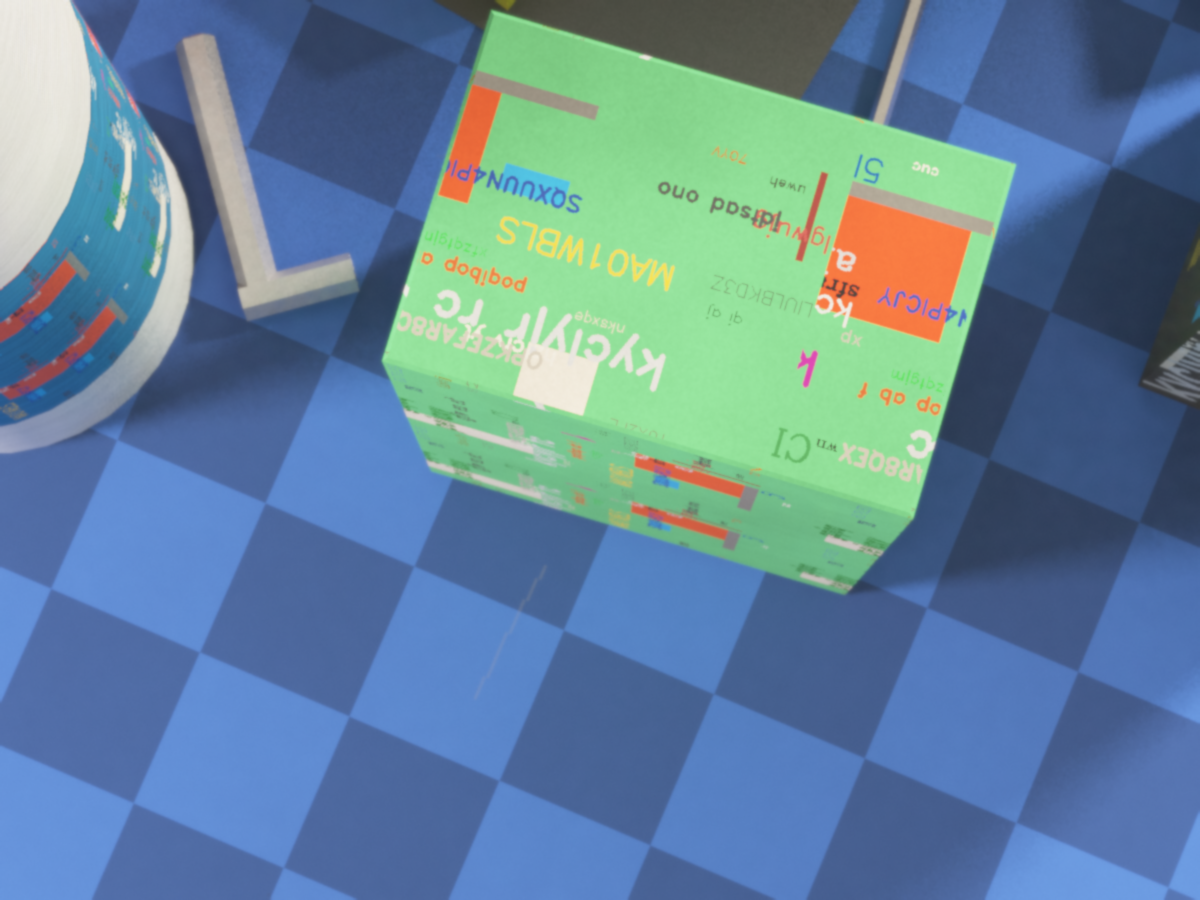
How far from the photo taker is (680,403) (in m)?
0.59

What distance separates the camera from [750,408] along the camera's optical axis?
592mm

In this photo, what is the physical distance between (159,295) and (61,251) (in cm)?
10.5

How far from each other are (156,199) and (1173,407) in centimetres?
22.7

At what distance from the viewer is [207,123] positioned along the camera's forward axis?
763mm

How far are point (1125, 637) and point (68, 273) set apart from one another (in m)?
0.25

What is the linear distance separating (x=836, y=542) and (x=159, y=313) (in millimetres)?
164

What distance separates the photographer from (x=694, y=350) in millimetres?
593

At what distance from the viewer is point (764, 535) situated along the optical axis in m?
0.69

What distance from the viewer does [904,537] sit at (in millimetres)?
760

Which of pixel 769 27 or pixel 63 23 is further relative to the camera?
pixel 769 27

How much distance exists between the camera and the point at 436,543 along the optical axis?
760 mm

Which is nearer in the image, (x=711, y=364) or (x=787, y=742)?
(x=711, y=364)

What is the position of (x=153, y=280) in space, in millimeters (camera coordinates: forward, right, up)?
(717, -92, 35)

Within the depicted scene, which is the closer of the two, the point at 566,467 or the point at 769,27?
the point at 566,467

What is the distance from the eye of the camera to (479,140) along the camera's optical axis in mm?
598

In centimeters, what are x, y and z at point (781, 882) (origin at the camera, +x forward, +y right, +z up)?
(75.2, 3.9, -9.3)
